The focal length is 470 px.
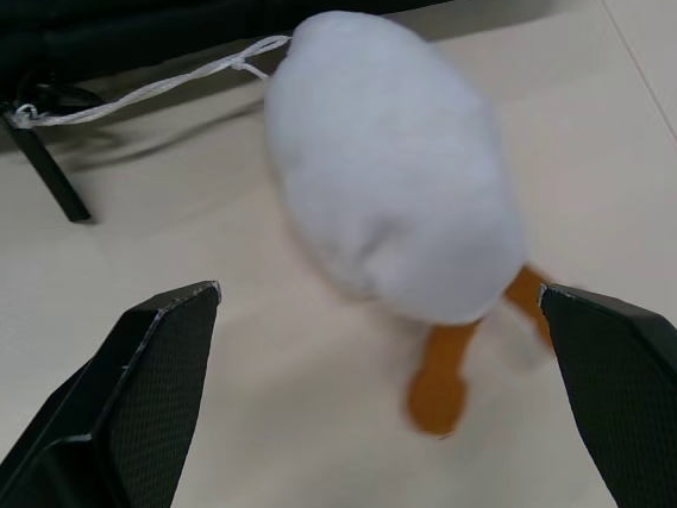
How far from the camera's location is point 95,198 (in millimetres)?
127

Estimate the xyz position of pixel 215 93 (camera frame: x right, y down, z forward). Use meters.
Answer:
(-0.038, -0.050, 0.145)

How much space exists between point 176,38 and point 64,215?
5.6 centimetres

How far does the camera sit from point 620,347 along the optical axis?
2.89 inches

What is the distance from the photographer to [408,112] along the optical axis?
11.8 cm

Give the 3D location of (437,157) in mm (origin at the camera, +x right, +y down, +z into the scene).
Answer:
(24, -23, 114)

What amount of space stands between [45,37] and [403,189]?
0.090m

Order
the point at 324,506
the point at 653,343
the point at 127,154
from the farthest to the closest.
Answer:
the point at 127,154 → the point at 324,506 → the point at 653,343

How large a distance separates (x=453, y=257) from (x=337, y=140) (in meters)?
0.041

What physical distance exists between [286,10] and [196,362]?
0.104 m

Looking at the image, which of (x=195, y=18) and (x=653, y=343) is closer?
(x=653, y=343)

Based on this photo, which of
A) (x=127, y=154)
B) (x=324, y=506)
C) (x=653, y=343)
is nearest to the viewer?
(x=653, y=343)

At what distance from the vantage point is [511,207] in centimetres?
11.7

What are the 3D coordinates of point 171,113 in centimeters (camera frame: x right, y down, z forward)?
(-5.0, -4.2, 14.0)

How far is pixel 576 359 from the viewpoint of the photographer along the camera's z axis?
0.292ft

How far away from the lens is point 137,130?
0.447 ft

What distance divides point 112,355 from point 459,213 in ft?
0.265

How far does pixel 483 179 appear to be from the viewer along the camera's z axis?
114mm

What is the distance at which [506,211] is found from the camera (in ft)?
0.380

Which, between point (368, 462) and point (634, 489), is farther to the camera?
point (368, 462)

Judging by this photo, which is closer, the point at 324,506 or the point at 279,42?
the point at 324,506

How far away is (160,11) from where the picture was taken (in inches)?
4.62

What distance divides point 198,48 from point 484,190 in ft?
0.294
